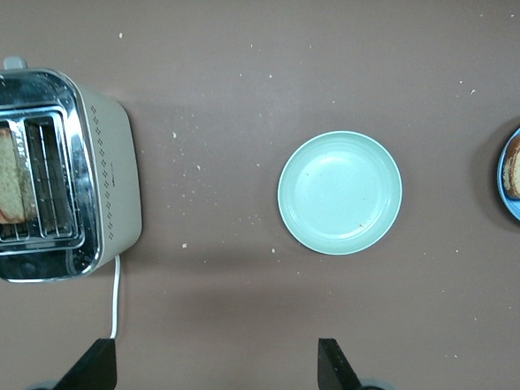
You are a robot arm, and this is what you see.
Q: Lateral offset, tool tip to the toaster at column 74, row 149 (meters)?
A: left 0.178 m
Q: How far does the hand have to reach forward to get level with the blue plate at column 340, row 186 (meters)?
A: about 0.406 m
Q: how far is the bread slice at column 2, row 183 away from the gripper tips
Use meters.
A: about 0.327 m
Q: Align with the blue plate at column 340, row 186: left or right?
A: right
Q: Along the gripper's pointing direction, would the toaster at column 74, row 149 lie beyond a 0.3 m advance?
A: no
